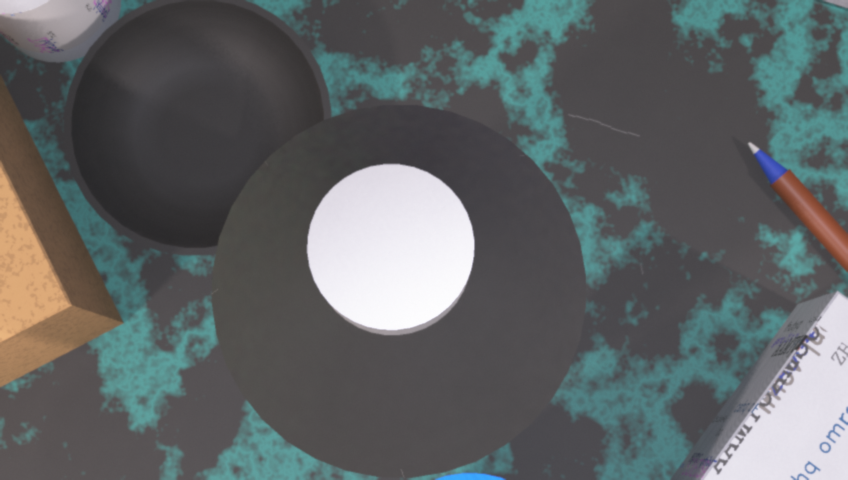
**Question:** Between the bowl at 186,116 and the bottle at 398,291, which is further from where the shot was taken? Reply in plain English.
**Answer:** The bowl, I'd say.

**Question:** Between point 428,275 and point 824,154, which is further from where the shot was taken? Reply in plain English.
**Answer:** Point 824,154, I'd say.

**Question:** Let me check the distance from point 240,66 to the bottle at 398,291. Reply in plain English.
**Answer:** About 335 mm, straight-line.

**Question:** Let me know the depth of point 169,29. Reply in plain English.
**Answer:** The depth is 567 mm.

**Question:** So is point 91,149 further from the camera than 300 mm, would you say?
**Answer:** Yes

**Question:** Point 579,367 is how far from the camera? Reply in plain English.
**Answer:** 565 mm, roughly.

